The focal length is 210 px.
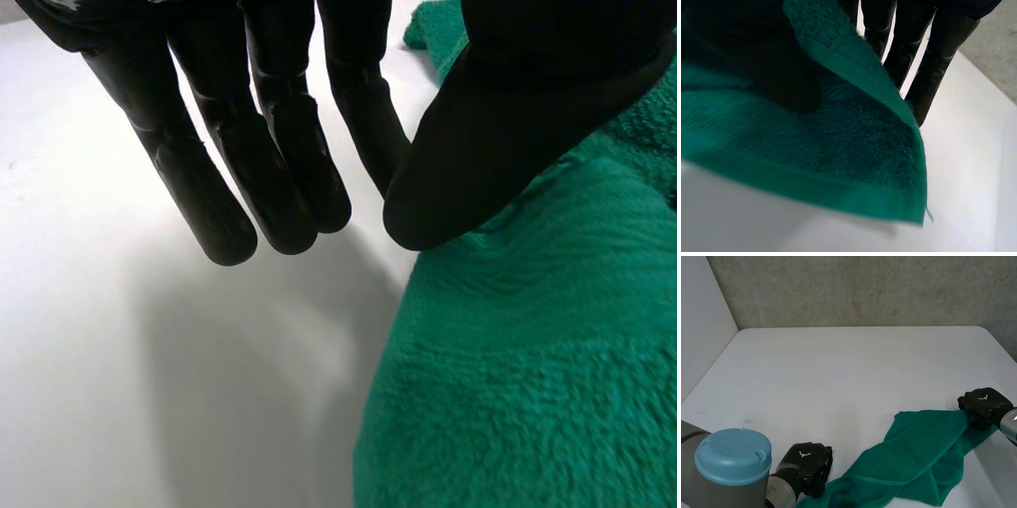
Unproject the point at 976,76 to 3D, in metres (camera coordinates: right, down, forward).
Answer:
(0.325, -0.120, 0.513)

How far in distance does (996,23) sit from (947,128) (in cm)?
44.0

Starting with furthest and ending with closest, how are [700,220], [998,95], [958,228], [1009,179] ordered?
[998,95] > [1009,179] > [958,228] > [700,220]

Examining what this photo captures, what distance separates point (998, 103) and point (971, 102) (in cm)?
15.0

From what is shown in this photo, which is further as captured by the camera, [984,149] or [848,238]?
[984,149]

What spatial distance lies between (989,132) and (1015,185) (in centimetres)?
9.5

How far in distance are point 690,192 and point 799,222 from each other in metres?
0.055

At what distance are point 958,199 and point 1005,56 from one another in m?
0.518

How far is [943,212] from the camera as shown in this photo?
0.557ft

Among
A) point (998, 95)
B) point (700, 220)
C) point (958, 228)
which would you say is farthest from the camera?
point (998, 95)

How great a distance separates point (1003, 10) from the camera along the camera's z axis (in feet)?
1.636

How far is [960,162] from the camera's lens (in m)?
0.230

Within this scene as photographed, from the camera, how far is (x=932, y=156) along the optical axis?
20.9 cm

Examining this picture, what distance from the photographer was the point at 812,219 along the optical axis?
0.116 m

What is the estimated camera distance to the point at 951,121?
0.915 feet

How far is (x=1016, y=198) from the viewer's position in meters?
0.245

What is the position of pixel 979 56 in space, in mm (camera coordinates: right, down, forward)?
(362, -184, 561)

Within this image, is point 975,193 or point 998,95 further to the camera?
point 998,95

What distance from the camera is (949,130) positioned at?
0.263 metres

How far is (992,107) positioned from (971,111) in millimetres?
123

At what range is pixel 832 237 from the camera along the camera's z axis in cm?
11.5

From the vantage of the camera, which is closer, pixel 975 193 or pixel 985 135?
pixel 975 193

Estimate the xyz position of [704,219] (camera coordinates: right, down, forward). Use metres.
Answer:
(-0.065, 0.044, 0.093)
